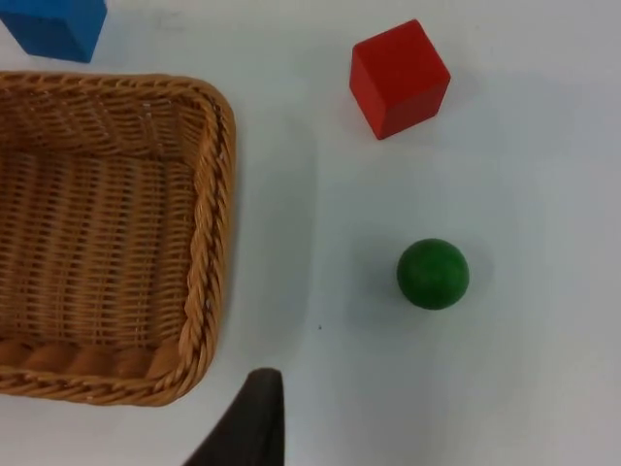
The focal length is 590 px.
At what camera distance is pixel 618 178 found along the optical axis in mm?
411

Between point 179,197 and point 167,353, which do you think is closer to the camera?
point 167,353

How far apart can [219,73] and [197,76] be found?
1.7 cm

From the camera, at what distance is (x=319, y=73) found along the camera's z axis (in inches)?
17.31

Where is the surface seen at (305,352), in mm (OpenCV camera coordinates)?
(-3, 66, 375)

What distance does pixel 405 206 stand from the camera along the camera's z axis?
40.6 cm

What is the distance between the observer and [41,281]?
380mm

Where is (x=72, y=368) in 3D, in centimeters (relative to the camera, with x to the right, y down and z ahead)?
(-13.1, 6.6, 32.9)

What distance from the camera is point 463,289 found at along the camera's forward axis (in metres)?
0.35

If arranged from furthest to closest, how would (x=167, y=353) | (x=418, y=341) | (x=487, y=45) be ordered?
(x=487, y=45), (x=418, y=341), (x=167, y=353)

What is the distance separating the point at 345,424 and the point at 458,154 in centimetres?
20.0

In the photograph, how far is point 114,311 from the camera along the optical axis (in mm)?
373

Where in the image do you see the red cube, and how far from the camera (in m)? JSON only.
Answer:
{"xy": [398, 79], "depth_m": 0.381}

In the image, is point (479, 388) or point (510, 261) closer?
point (479, 388)

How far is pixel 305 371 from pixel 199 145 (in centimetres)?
15.8

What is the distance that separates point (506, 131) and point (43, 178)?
322 millimetres

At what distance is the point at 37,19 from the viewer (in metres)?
0.40

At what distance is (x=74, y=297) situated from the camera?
0.38 m
